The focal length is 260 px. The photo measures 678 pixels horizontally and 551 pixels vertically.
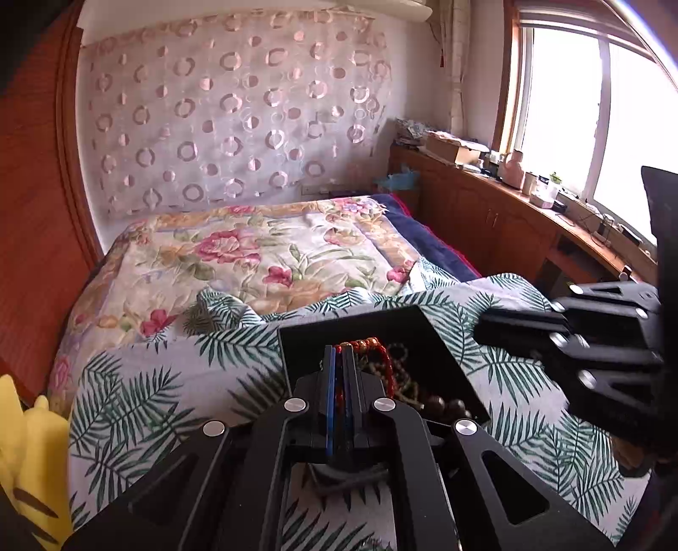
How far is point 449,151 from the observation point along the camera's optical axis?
1440mm

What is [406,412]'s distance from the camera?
7.3cm

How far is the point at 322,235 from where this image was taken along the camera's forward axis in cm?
104.5

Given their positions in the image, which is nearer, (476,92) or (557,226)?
(557,226)

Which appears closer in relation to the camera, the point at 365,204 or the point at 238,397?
the point at 238,397

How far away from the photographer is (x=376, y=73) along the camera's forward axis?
1488 mm

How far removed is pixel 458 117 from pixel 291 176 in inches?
56.08

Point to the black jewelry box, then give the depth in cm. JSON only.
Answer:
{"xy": [365, 331], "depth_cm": 22.7}

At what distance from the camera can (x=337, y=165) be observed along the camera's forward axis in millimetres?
1891

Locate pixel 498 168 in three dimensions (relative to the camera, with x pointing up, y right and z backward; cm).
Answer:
(80.5, 108.0, -137.4)

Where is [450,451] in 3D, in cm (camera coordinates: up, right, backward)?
(-4.8, 3.3, -6.1)

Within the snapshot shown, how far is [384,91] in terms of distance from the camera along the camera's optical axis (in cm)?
160.8

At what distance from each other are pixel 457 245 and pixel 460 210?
23.5 cm

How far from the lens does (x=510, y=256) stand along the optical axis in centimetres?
120.1

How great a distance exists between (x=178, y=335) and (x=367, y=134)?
6.342ft

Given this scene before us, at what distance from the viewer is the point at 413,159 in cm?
175.9

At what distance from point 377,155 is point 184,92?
1590mm

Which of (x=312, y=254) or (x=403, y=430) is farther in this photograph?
(x=312, y=254)
